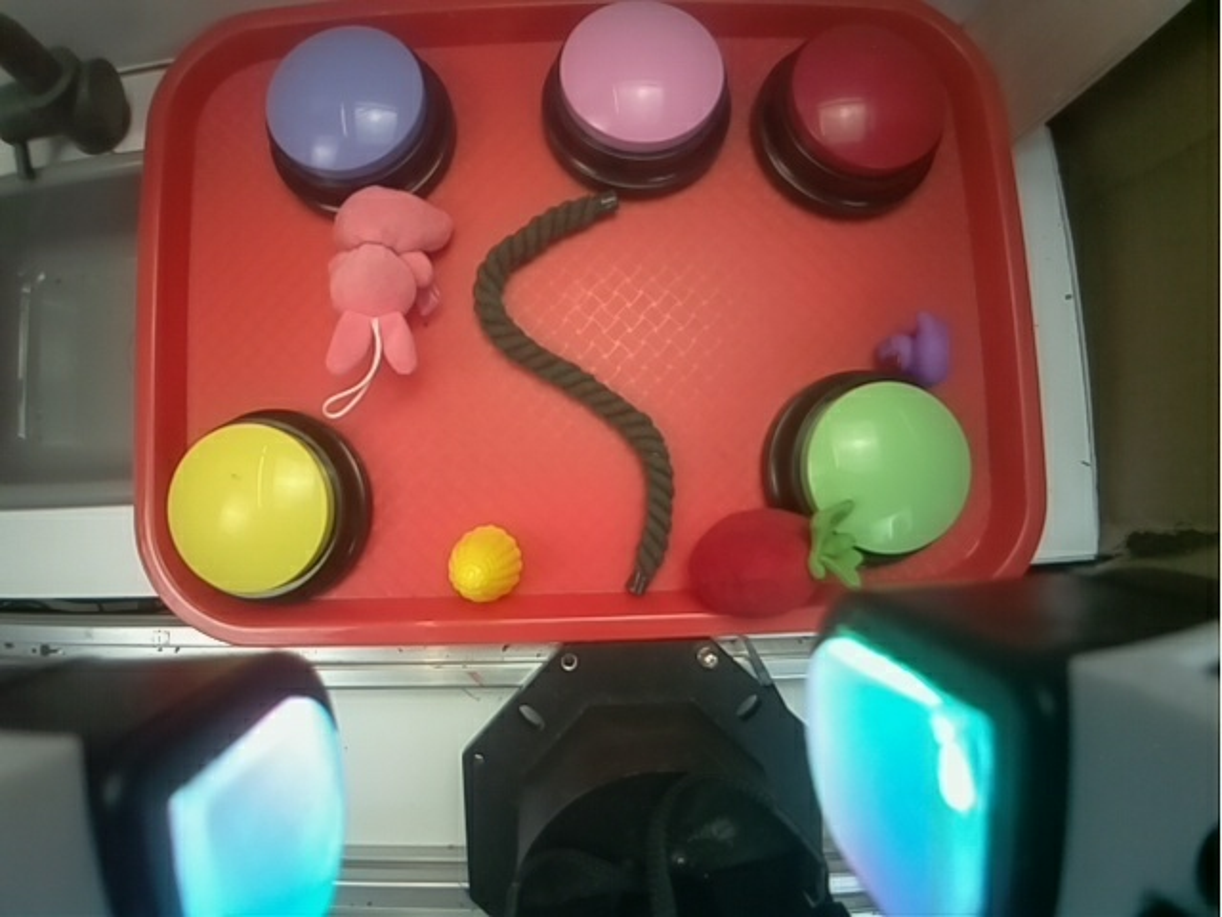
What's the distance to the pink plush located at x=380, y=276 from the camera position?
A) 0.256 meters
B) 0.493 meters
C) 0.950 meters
A)
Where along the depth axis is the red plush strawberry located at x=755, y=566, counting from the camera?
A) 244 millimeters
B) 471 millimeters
A)
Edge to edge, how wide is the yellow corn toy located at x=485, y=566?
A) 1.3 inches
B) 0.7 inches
A)
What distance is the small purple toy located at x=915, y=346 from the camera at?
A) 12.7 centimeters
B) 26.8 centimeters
B)
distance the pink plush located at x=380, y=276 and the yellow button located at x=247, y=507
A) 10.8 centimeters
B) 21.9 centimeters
A)
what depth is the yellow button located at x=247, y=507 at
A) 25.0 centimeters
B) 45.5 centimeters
A)
